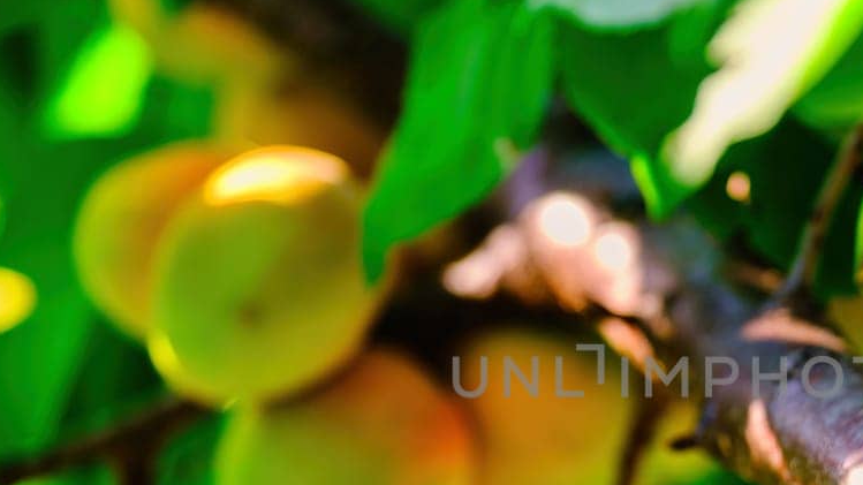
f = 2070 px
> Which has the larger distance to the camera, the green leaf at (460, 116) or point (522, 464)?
point (522, 464)
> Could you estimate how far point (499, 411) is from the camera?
571 mm
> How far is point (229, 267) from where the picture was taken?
512 mm
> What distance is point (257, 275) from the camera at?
510 mm
